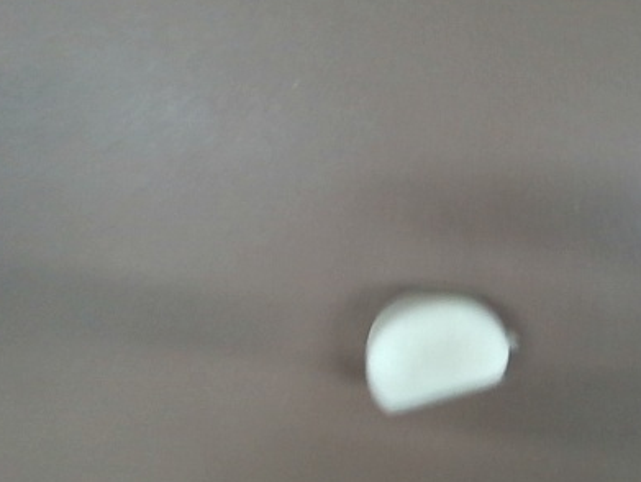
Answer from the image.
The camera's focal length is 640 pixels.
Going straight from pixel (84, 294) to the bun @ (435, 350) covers 6.5 inches.
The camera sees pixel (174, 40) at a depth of 11.4 inches.
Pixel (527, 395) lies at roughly 11.6 inches from the camera.
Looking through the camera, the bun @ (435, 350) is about 10.3 inches away.
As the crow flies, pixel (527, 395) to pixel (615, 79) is 5.9 inches.
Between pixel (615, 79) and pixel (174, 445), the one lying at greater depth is pixel (174, 445).
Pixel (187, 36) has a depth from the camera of 11.4 inches.
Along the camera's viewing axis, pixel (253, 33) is 11.3 inches out.
